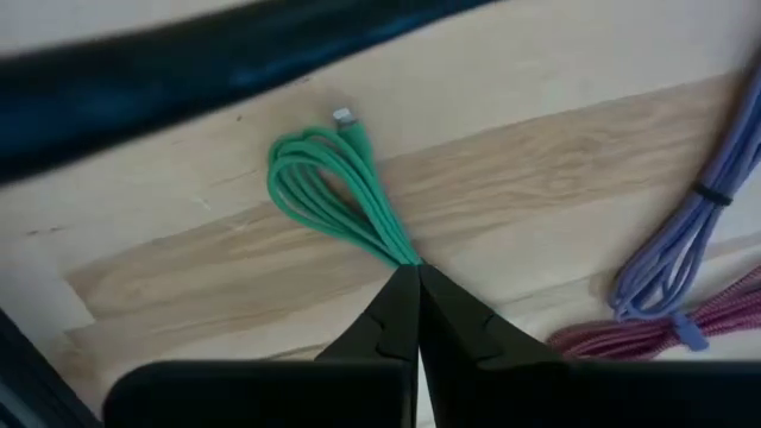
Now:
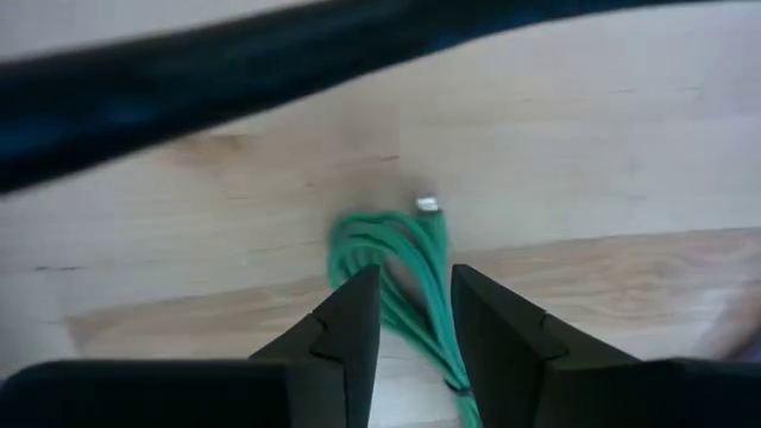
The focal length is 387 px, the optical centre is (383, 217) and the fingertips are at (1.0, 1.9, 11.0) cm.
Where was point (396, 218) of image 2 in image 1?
[318, 133]
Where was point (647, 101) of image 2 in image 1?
out of view
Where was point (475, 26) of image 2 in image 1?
out of view
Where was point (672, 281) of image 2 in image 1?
[598, 154]
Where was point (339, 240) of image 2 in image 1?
[273, 162]
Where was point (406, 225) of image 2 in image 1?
[328, 138]
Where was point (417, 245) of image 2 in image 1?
[340, 153]
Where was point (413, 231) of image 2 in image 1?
[335, 142]
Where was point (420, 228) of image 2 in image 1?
[341, 139]
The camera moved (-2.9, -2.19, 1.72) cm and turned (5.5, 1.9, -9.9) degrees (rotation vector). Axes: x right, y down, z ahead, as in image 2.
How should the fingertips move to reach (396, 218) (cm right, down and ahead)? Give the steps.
Same point in image 1: (318, 133)
Lens distortion: small
With the camera's turn undone = (318, 133) rotated by (-5.5, -1.9, 9.9) degrees = (318, 160)
Shift in x = 318 - 396 = -78 px
Pixels from centre = 318 - 383 = -65 px
Depth = (focal length * move right - pixels from centre * move ahead) / shift = (387 * (-2.9) - (-65) * 1.72) / (-78) = (-1122.3 - (-111.8)) / (-78) = -1010.5 / (-78) = 13.0 cm
Right of the camera = (x - centre x) * depth / focal length = (396 - 383) * 13.0 / 387 = 0.4 cm
Down from the camera = (y - centre y) * depth / focal length = (218 - 217) * 13.0 / 387 = 0.0 cm
From the fingertips = (right, down, depth) - fingertips = (0.4, 0.0, 13.0) - (1.0, 1.9, 11.0) = (-0.6, -1.9, 2.0) cm
Between the fingers? no
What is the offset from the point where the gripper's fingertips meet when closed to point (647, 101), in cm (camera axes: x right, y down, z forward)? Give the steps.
Same point in image 1: out of view, so can't triangulate
Estimated depth ~ 12.8 cm
Right of the camera ~ 8.9 cm
Down from the camera ~ -3.9 cm
From the fingertips = (right, down, depth) - fingertips = (8.9, -3.9, 12.8) - (1.0, 1.9, 11.0) = (7.9, -5.8, 1.8) cm
Between the fingers? no
